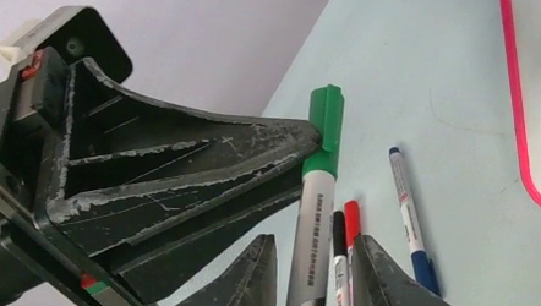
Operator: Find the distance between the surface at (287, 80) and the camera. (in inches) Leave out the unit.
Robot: 24.7
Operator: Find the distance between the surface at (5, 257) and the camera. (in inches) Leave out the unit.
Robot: 7.4
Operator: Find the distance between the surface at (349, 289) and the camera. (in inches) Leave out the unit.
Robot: 15.5
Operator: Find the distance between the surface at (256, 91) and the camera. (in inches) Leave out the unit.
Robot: 27.2
